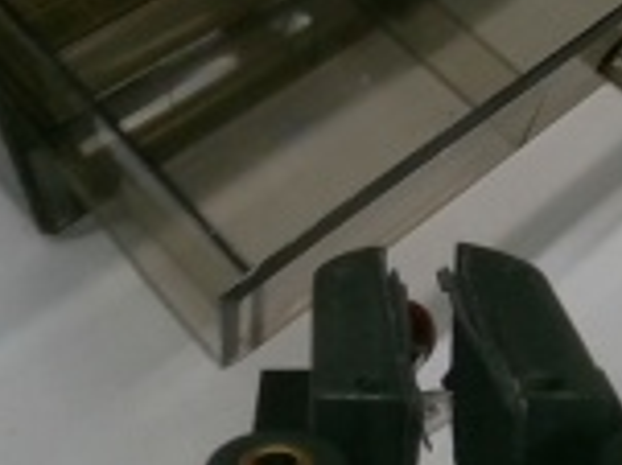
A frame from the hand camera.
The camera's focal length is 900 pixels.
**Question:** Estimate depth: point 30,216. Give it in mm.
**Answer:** 206

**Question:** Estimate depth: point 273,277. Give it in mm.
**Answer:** 141

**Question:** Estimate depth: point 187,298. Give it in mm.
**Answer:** 164

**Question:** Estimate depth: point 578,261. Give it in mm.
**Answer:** 215

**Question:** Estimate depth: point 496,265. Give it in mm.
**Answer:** 96

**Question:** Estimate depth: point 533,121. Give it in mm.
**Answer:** 181

